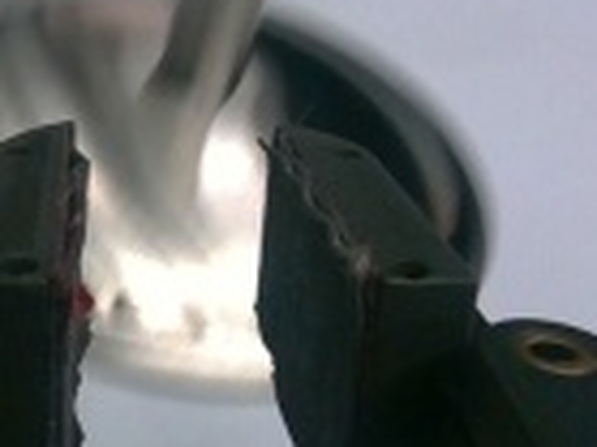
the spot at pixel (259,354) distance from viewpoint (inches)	7
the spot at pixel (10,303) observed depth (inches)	3
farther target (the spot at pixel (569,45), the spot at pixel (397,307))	spot at pixel (569,45)
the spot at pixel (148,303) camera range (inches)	7
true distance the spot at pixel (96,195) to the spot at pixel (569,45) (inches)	7
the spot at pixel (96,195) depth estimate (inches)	8
